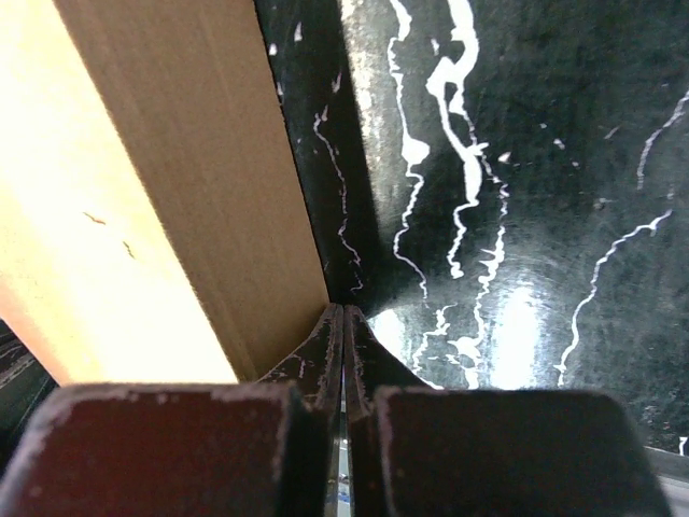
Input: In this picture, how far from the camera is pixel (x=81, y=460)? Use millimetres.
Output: roughly 30 mm
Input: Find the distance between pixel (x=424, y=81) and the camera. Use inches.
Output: roughly 3.8 in
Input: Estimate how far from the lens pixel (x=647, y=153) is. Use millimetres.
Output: roughly 88 mm
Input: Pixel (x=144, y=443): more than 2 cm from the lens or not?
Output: yep
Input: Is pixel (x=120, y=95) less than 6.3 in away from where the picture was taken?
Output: yep
